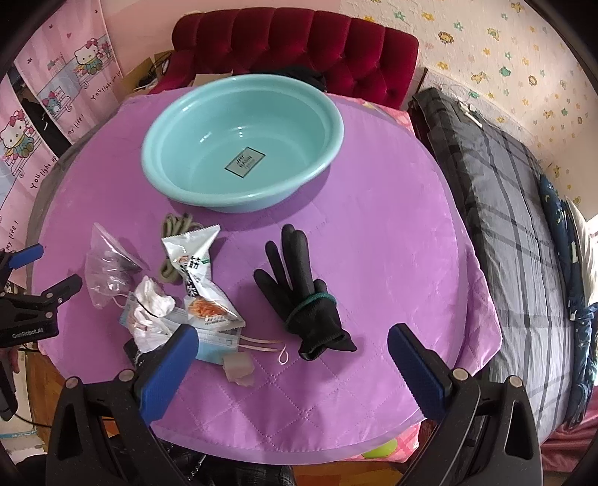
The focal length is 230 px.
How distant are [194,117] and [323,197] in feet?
0.81

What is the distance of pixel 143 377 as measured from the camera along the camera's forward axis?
62 mm

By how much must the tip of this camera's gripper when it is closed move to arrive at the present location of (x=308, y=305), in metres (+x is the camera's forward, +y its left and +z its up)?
(0.092, -0.012, -0.007)

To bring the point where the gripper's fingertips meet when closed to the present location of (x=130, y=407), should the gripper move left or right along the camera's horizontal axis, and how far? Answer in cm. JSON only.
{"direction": "left", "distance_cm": 5.4}

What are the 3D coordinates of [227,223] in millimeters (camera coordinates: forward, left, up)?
(300, 92, 50)

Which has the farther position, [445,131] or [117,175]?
[445,131]

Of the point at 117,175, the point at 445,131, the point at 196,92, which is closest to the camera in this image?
the point at 196,92

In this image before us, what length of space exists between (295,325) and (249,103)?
0.35 meters

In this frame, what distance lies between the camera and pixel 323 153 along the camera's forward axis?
0.23 meters

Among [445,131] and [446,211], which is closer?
[446,211]

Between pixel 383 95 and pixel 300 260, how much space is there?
3.695 feet

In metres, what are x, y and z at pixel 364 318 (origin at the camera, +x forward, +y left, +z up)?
(0.266, -0.084, -0.070)

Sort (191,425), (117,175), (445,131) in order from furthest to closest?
(445,131) > (117,175) > (191,425)

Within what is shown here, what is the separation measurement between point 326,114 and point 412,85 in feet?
3.94

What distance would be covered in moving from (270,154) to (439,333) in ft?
1.19

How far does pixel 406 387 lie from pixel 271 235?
26.7cm

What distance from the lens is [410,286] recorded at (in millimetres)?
280

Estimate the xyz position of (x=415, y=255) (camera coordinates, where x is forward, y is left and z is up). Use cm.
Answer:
(29.5, -16.9, 0.7)

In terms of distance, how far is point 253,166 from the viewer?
326mm

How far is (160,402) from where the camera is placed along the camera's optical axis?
6.4 cm

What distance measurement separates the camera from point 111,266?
0.23 meters

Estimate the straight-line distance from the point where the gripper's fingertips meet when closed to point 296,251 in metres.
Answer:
0.10

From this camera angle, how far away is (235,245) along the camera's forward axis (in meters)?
0.29

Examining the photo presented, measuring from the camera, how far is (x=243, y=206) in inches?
10.03

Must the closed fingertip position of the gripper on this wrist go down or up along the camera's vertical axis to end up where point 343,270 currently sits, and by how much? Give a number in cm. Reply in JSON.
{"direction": "up", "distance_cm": 2.5}

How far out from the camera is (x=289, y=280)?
0.24m

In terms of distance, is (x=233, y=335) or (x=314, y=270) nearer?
(x=233, y=335)
